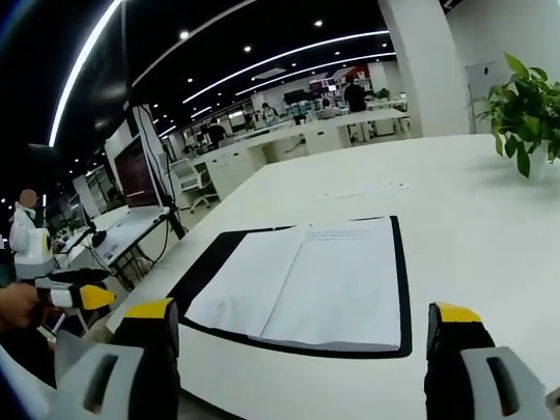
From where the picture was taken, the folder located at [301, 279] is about 1 foot away.
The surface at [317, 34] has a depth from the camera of 12 feet.
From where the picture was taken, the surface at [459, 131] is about 6 feet away.
